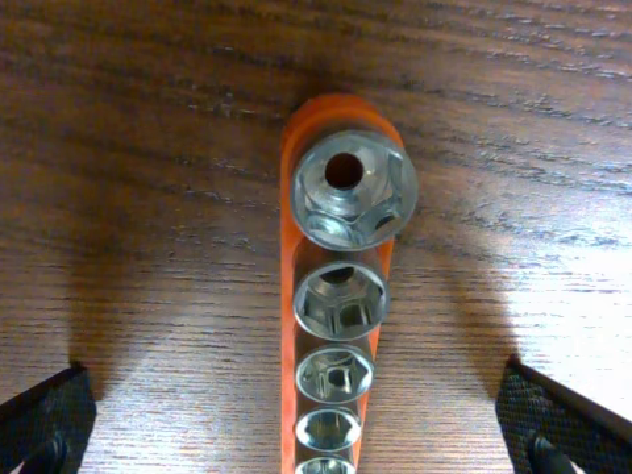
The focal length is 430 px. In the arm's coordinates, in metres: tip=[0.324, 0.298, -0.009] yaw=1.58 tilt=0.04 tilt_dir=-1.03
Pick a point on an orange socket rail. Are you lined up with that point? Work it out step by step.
Orange socket rail: at (337, 111)
Where the gripper would land: (294, 389)
Error right in the image ≈ 0.006 m
Error up in the image ≈ 0.062 m
Image right, in the arm's axes = (cos(yaw), sin(yaw)) = (cos(1.58), sin(1.58)) = (-0.009, 1.000)
Image up, in the arm's axes = (-sin(yaw), cos(yaw)) = (-1.000, -0.009)
Move = error right * image right + error up * image up = 0.006 * (-0.009, 1.000) + 0.062 * (-1.000, -0.009) = (-0.062, 0.005) m
Goal = tip + move = (0.324, 0.298) + (-0.062, 0.005) = (0.262, 0.303) m
Length of the move = sqrt((-0.062)^2 + 0.005^2) = 0.062 m
Lined up (within 0.02 m)? 0.062 >= 0.02, so no
